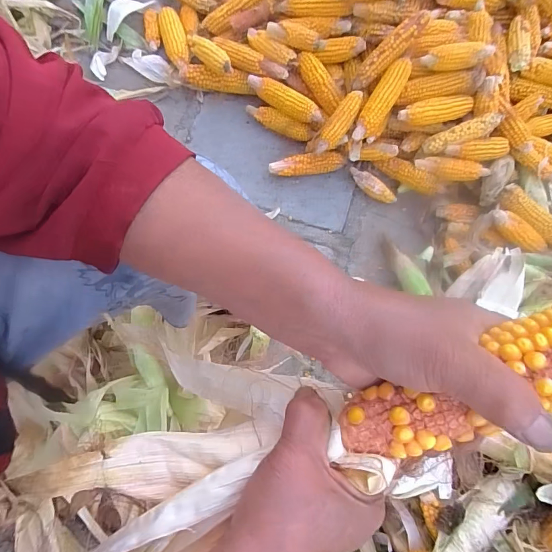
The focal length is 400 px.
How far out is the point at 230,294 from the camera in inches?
8.98

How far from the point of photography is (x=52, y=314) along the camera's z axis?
0.329 metres

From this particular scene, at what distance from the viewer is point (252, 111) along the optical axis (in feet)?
2.778

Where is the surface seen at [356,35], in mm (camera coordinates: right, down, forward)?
(166, -497, 817)

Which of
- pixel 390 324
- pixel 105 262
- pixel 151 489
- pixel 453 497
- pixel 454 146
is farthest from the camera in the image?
pixel 454 146

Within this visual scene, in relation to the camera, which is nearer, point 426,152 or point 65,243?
point 65,243

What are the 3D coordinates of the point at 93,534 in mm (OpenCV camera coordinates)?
(-275, 389, 595)

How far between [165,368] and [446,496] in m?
0.444

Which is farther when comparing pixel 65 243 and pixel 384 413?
pixel 65 243

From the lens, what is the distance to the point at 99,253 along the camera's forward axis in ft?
0.839

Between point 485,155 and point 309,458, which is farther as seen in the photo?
point 485,155

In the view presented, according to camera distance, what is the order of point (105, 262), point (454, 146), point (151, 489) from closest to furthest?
1. point (151, 489)
2. point (105, 262)
3. point (454, 146)

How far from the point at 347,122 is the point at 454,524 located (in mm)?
695

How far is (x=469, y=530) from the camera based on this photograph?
1.755ft

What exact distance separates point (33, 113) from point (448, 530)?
660 millimetres

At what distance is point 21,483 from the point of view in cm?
22.2

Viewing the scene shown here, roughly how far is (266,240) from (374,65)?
71.6 centimetres

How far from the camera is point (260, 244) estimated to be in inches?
8.53

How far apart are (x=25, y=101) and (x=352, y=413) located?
0.235 meters

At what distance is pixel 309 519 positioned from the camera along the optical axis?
0.642ft

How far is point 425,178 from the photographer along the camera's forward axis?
2.715 feet

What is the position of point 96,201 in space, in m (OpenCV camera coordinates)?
(-0.102, -0.042, 0.224)

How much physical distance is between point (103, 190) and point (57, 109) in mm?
46
